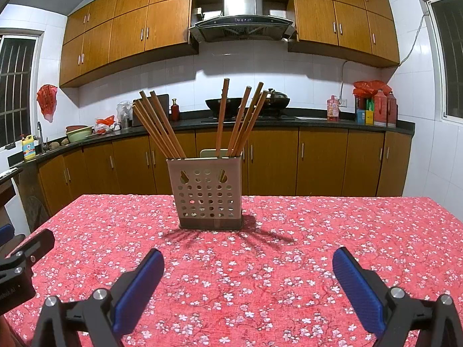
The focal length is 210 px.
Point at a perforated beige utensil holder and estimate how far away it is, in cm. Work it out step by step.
Pixel: (208, 200)
Opposite edges: (173, 194), (241, 193)
Apparent span = √((241 - 173)² + (194 - 193)²) = 68 px
Real span ≈ 12.8 cm
Depth = focal length · real span / apparent span = 210 · 12.8 / 68 = 39.5 cm
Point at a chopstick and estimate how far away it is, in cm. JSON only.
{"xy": [220, 118], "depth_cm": 28.4}
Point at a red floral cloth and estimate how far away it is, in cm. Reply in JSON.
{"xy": [248, 321], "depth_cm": 20.7}
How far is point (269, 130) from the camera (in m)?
1.428
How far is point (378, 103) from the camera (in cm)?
151.8
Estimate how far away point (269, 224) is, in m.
0.414
